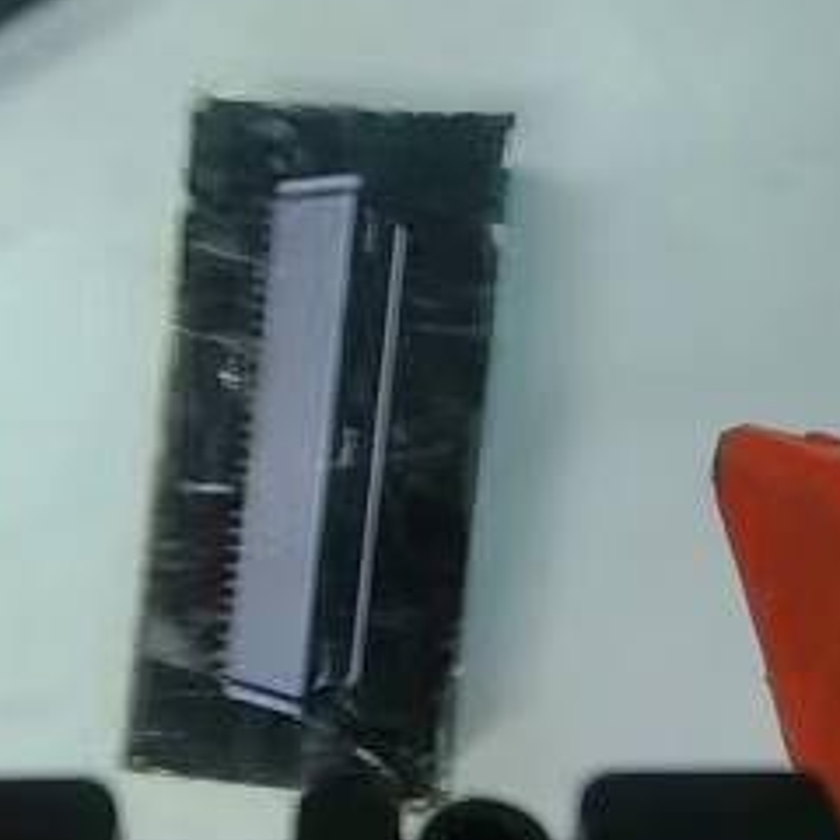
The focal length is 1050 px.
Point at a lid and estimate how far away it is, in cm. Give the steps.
Position in the image: (327, 453)
Opposite edges: (286, 785), (350, 105)
Size in the image = √((350 − 286)² + (785 − 105)²) = 683 px
Actual size ≈ 11.4 cm
Depth = focal length × actual size / size in the image = 1050 × 11.4 / 683 = 17.5 cm
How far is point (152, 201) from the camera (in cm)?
20.1
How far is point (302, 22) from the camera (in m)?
0.20
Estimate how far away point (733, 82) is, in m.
0.19
